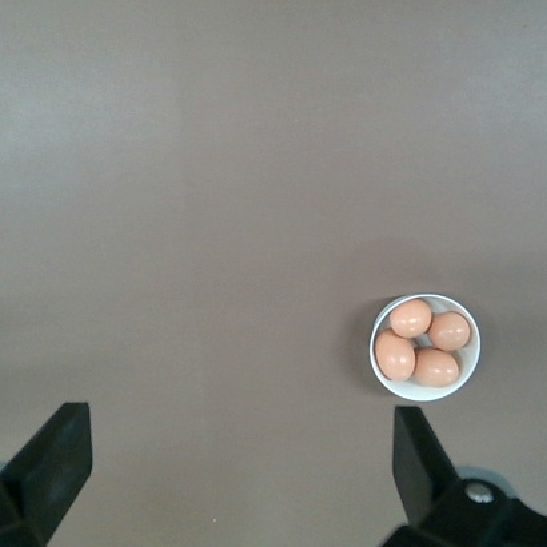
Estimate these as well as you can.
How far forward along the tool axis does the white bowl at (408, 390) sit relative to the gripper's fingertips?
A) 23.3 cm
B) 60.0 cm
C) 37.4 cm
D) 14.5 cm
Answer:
C
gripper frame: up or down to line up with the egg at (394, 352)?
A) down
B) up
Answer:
A
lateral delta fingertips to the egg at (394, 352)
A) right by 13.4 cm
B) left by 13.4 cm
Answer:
A
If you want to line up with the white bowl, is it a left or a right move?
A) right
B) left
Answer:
A
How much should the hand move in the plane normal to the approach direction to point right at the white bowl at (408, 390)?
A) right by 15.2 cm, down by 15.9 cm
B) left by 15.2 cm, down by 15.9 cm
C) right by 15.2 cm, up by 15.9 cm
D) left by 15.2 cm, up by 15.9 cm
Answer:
A
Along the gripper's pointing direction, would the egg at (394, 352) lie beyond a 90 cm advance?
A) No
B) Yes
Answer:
A
